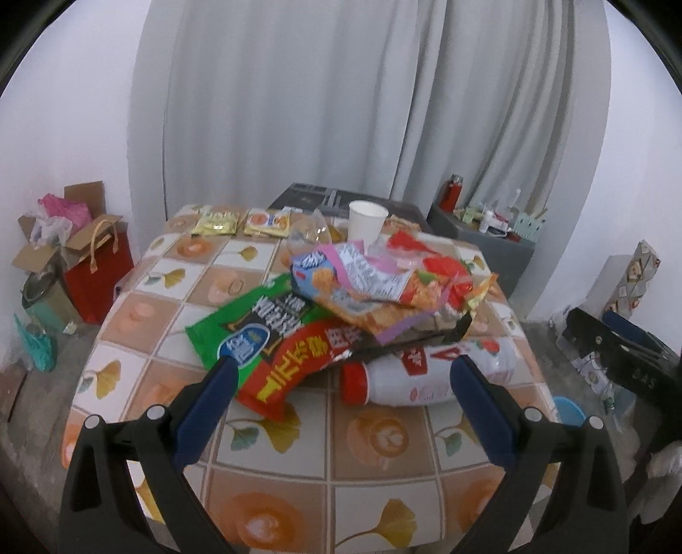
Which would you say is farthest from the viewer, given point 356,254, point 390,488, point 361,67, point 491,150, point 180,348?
point 491,150

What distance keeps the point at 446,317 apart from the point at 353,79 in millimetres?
1090

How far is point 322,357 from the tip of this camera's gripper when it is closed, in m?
0.088

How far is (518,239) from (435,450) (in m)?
1.234

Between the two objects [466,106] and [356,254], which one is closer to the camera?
[356,254]

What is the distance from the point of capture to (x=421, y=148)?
1003mm

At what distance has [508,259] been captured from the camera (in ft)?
3.580

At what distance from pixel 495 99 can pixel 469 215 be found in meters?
0.678

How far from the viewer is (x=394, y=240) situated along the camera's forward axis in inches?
13.24

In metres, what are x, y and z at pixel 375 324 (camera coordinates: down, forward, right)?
(0.028, 0.185, 0.025)

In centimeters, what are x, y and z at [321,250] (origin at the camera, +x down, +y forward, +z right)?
(-4.4, 32.0, -2.4)

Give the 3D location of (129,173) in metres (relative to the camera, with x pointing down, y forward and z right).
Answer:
(-0.458, 0.728, -0.859)

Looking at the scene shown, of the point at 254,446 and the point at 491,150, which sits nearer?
the point at 254,446

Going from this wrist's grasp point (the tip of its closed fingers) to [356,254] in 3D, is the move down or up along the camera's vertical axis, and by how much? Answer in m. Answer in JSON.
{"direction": "up", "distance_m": 0.074}

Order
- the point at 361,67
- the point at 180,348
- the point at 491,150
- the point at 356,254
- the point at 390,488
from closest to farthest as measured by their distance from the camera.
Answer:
the point at 390,488
the point at 180,348
the point at 356,254
the point at 361,67
the point at 491,150

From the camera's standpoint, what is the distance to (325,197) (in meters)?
0.910

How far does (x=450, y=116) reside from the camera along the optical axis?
869 mm

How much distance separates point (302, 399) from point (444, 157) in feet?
3.713

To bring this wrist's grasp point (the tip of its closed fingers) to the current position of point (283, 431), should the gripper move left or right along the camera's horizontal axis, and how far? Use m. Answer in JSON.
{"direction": "left", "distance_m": 0.050}

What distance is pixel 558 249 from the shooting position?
100.9cm

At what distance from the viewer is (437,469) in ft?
0.598

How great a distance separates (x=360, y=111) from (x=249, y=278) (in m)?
0.972

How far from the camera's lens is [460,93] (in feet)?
2.590

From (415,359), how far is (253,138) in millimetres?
1135

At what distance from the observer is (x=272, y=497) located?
0.148 metres

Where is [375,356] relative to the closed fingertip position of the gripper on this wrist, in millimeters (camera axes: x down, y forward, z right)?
(31, 105, 33)

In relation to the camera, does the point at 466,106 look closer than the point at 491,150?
Yes
